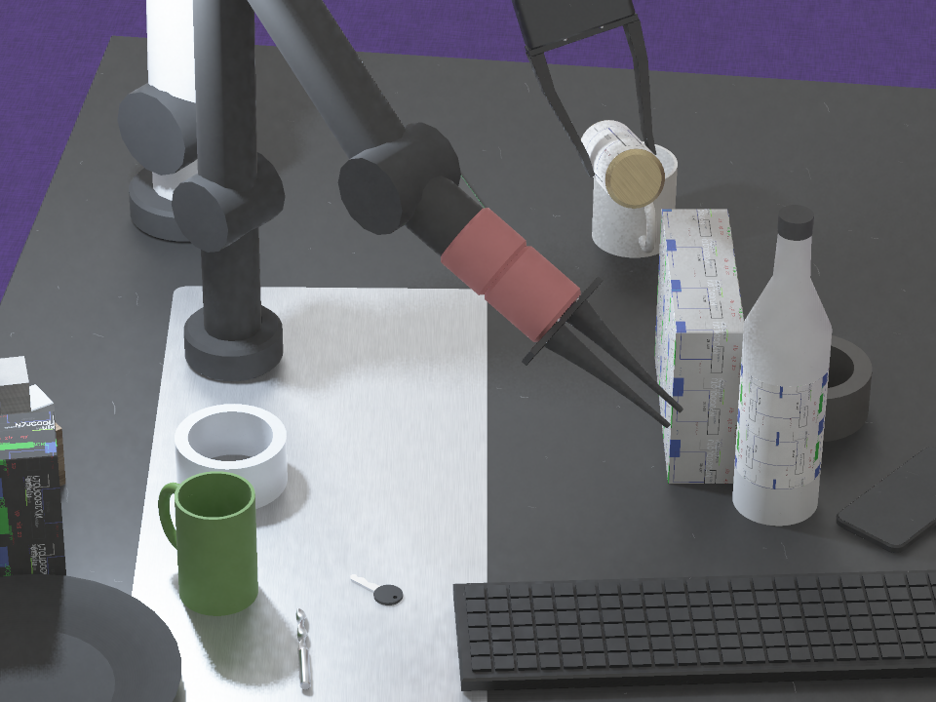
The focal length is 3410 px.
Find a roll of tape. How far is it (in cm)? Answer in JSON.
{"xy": [235, 438], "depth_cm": 308.4}
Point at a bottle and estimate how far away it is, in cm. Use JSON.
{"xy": [783, 385], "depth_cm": 292.9}
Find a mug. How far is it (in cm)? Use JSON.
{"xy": [214, 541], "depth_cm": 285.7}
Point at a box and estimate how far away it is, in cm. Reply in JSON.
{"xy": [698, 344], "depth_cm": 297.8}
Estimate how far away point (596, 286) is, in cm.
290.0
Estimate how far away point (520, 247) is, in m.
2.85
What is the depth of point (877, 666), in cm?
283.2
